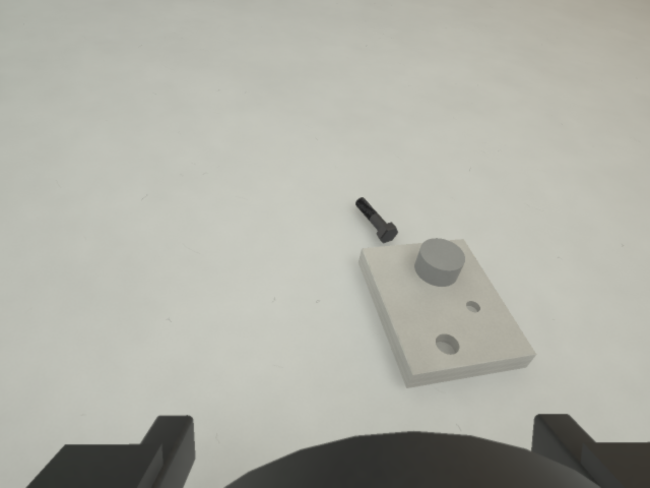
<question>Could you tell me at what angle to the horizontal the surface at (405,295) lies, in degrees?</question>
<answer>0°</answer>
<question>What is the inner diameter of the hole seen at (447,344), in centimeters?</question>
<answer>1cm</answer>
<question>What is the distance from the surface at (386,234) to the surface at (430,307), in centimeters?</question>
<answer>5cm</answer>
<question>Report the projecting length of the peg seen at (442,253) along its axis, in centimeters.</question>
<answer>1cm</answer>
